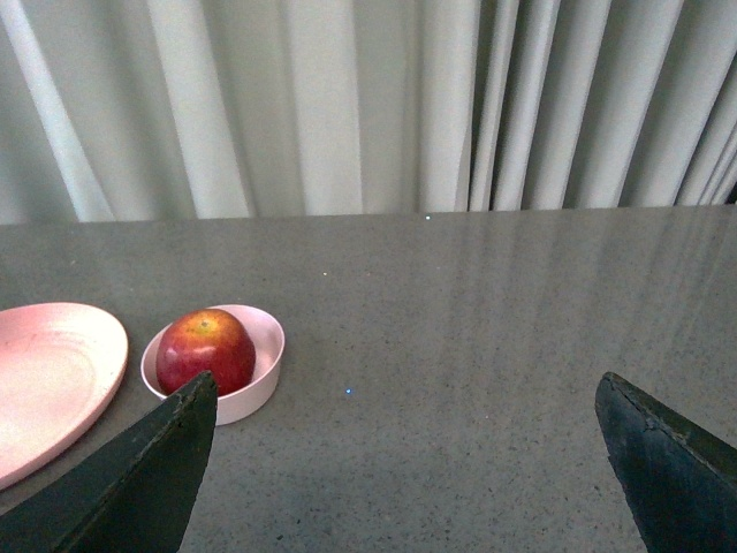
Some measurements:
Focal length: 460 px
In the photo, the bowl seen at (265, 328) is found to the left of the gripper.
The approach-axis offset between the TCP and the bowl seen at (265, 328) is 268mm.
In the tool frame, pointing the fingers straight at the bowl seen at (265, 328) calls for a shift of 104mm left and 179mm down.
